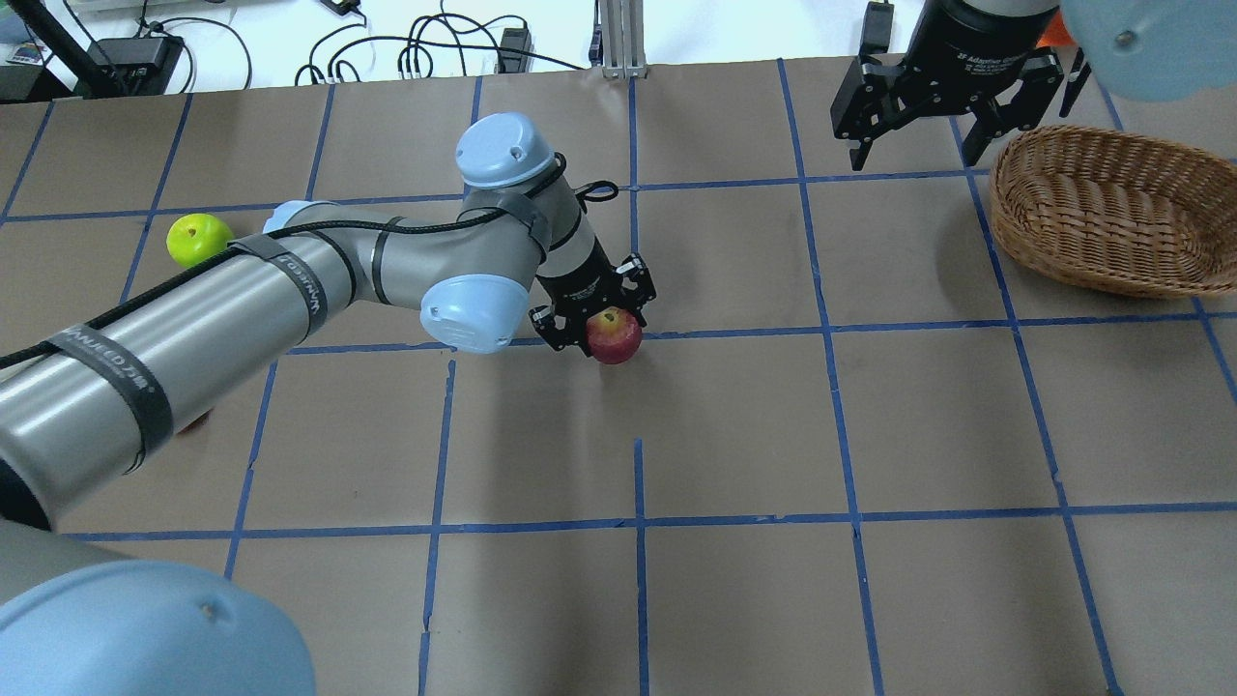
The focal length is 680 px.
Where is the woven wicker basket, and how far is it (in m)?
(1127, 213), 0.900 m
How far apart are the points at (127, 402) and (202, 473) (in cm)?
57.0
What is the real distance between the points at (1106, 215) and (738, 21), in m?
0.674
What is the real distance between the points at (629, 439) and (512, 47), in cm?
76.7
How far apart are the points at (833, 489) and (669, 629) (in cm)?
24.8
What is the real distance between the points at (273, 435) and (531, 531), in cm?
35.8
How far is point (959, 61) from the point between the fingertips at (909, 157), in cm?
14.3
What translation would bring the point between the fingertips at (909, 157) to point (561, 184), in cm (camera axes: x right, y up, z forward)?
-29.4, -1.7, 2.2
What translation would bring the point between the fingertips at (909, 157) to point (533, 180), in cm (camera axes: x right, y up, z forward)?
-31.4, -2.2, -1.0
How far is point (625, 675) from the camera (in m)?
0.718
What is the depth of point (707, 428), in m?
0.830
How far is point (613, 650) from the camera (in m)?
0.729
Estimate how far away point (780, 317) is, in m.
0.885
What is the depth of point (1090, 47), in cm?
27.9
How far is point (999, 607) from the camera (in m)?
0.728
